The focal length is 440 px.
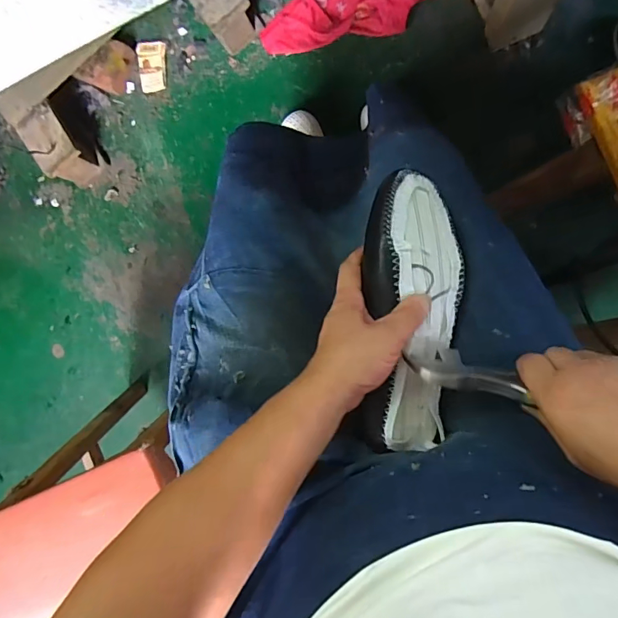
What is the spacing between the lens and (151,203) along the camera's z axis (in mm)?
1064

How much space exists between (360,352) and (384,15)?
0.88 meters

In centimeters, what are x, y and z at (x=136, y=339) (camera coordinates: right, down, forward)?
(-42.3, 7.3, 108.3)

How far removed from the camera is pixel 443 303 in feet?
1.28

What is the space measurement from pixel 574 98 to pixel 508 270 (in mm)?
230

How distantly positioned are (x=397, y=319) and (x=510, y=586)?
0.19 meters

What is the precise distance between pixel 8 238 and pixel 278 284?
3.278 ft

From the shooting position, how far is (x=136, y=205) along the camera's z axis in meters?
1.07

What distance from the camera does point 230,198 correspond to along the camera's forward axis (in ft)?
1.62

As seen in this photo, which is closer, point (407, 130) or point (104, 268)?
point (407, 130)

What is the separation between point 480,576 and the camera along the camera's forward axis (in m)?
0.23

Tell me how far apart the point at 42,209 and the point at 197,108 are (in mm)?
466

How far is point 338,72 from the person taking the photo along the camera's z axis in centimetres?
97.8

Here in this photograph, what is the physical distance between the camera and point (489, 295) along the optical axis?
39.8 cm

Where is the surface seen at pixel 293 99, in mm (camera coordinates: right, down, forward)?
(-36, -474, 1003)

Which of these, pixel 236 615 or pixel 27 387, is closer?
pixel 236 615

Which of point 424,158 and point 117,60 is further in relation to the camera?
point 117,60

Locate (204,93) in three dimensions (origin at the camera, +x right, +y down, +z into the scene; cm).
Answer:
(-24.1, -50.0, 102.8)

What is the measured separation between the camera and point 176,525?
28.2 cm

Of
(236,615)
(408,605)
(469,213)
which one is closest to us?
(408,605)

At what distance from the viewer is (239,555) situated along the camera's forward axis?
0.966ft

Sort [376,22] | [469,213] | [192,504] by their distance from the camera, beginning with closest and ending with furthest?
[192,504], [469,213], [376,22]

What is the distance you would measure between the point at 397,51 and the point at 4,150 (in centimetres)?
100.2
